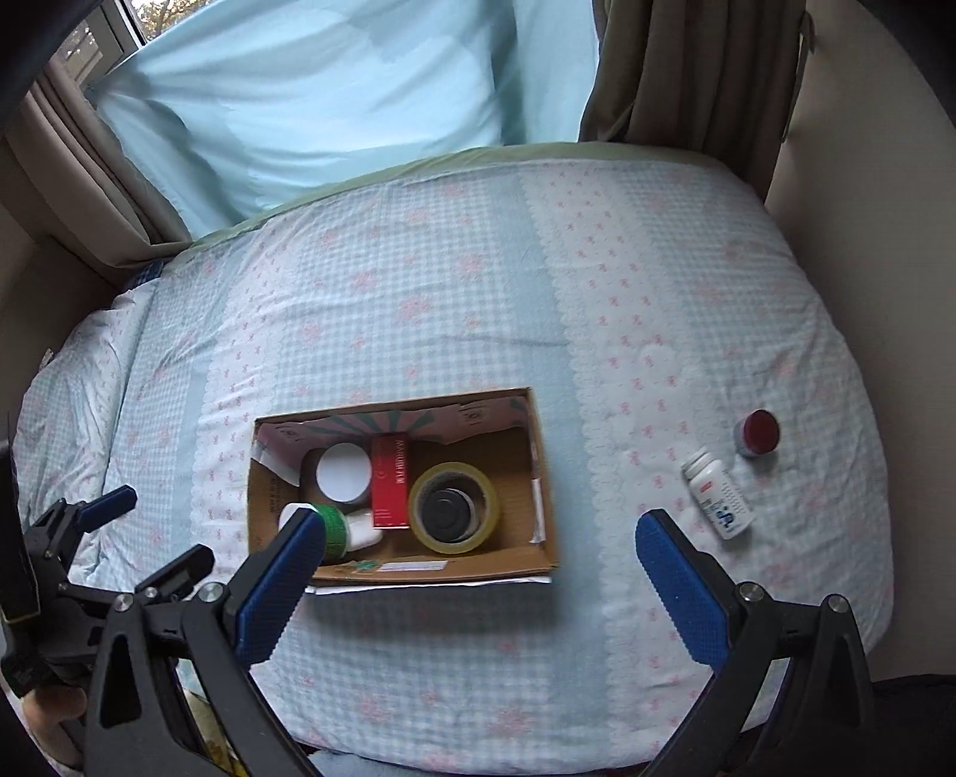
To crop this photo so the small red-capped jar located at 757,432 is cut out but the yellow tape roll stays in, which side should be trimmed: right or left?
right
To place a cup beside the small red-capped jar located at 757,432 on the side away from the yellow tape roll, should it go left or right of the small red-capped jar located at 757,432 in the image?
right
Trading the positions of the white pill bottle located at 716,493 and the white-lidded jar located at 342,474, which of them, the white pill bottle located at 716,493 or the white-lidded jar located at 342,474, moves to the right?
the white-lidded jar
